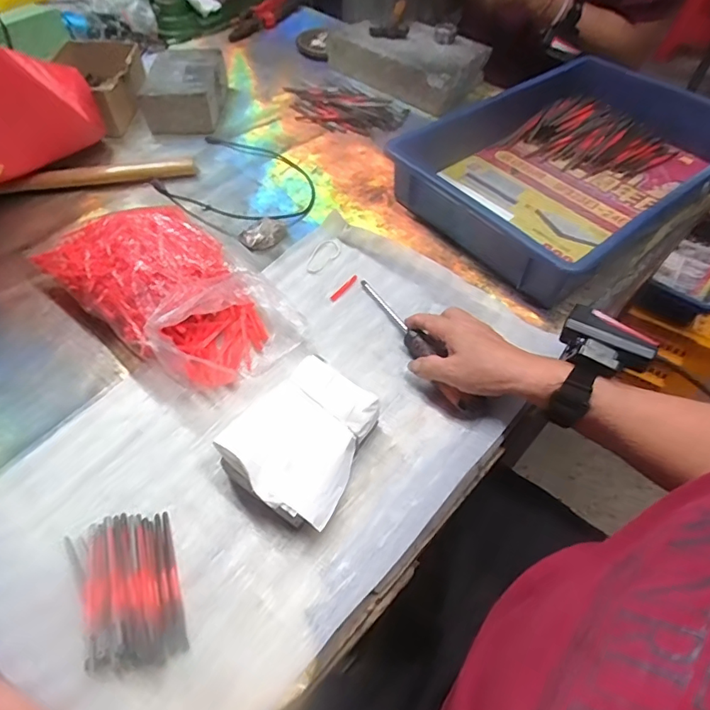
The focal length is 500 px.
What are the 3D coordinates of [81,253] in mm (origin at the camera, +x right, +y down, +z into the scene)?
(-280, -104, 514)

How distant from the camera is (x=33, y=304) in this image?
21.83 inches

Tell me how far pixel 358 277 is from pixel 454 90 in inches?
17.42

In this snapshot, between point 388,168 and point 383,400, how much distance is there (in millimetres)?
382

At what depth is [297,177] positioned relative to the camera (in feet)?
2.284

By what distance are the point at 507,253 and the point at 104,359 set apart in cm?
45.2

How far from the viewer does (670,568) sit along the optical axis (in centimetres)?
23.7

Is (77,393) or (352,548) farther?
(77,393)

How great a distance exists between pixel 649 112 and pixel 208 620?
0.910 meters

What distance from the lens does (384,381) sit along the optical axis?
0.495 m

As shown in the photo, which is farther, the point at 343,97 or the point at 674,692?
the point at 343,97

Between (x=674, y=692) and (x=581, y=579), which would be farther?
(x=581, y=579)

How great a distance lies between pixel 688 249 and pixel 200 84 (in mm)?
974

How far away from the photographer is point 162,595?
0.369m

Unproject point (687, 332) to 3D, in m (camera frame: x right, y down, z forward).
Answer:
(0.614, -0.041, 0.927)

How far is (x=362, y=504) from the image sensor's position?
416 mm

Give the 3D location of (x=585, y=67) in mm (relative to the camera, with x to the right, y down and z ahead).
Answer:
(344, -429, 750)

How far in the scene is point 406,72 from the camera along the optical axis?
80.5cm

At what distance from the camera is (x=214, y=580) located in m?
0.382

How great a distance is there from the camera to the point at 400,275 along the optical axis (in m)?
0.585

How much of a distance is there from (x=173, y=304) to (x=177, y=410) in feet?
0.322

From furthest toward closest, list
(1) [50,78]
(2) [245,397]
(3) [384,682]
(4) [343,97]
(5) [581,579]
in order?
1. (4) [343,97]
2. (1) [50,78]
3. (2) [245,397]
4. (3) [384,682]
5. (5) [581,579]

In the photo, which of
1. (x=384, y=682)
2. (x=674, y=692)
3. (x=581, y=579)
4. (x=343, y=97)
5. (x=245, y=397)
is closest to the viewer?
(x=674, y=692)
